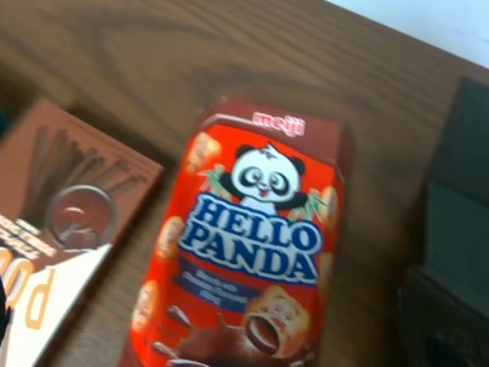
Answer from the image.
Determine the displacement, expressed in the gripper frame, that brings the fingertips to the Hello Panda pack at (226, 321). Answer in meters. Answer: Right 0.012 m / down 0.055 m / forward 0.045 m.
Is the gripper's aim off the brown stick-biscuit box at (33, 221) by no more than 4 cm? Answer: No.
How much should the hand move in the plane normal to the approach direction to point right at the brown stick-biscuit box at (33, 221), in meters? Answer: Left 0.077 m / down 0.038 m.
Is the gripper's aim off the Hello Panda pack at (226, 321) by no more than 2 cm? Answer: No.
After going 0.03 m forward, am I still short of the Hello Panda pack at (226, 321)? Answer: Yes.
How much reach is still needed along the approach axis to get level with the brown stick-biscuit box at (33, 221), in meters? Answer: About 0.087 m.
